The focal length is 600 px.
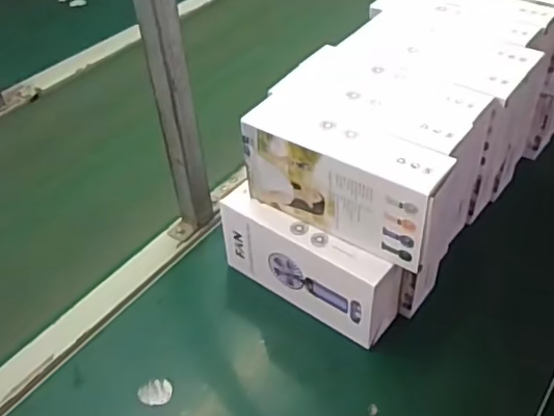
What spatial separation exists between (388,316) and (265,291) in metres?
0.135

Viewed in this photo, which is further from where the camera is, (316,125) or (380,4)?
(380,4)

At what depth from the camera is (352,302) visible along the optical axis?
561mm

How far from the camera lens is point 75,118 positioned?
2.971 ft

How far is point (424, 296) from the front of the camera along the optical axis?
2.012 ft

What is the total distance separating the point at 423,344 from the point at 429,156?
0.667ft

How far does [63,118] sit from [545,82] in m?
0.669

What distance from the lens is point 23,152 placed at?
856 millimetres

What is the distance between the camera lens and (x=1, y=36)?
3.914 ft

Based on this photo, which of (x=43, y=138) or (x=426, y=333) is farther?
(x=43, y=138)

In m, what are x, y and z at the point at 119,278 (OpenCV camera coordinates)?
(-0.175, 0.078, 0.670)

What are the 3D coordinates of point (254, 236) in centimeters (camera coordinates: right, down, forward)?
(-2.3, 2.9, 61.0)

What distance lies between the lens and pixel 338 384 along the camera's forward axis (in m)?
0.580

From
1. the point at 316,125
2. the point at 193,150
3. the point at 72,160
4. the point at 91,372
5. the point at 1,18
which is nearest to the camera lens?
the point at 316,125

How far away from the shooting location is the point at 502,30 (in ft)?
2.128

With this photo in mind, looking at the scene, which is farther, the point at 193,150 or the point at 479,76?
the point at 193,150

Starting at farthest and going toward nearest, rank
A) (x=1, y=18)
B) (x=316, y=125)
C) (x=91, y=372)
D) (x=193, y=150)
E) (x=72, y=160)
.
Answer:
(x=1, y=18), (x=72, y=160), (x=193, y=150), (x=91, y=372), (x=316, y=125)

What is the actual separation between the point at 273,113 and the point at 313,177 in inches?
2.72

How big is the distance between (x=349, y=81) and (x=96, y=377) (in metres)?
0.380

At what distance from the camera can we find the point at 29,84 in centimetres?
96.4

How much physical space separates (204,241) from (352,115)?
24.6cm

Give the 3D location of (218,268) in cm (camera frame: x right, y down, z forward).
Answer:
(-6.5, 6.8, 67.3)

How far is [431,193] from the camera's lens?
468 millimetres
